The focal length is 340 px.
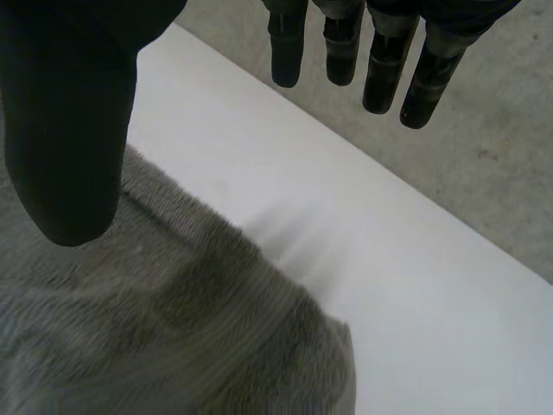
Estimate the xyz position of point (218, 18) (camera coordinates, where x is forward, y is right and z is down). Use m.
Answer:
(0.657, -0.107, -0.361)

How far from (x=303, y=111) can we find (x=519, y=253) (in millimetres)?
438

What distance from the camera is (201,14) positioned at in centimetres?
67.0

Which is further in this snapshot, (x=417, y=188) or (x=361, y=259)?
(x=417, y=188)

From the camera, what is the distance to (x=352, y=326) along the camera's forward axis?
0.904 feet

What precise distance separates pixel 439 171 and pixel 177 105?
1.402 ft

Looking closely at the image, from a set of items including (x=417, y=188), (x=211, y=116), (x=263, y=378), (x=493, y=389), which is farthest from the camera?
(x=417, y=188)

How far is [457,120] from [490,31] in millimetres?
125

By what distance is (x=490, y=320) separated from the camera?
0.373 m

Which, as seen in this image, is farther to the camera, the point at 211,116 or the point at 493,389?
the point at 211,116

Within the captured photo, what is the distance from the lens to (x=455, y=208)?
1.884ft

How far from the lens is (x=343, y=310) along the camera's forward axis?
285 mm

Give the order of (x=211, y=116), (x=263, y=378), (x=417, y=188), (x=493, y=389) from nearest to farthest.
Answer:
(x=263, y=378) < (x=493, y=389) < (x=211, y=116) < (x=417, y=188)

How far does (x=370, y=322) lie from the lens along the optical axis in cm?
28.9

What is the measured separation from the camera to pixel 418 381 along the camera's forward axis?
26.3cm

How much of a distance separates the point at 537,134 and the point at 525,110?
0.040m

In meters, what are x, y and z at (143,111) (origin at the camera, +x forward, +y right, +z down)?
(0.377, -0.144, -0.103)

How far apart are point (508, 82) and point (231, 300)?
1.633 feet

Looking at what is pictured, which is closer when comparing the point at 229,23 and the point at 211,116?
the point at 211,116

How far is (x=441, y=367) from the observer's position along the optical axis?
28.5 cm

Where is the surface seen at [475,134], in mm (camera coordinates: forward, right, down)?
(522, 313, -109)

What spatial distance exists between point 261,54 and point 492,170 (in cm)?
44.7

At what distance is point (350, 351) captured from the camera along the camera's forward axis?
0.844 ft
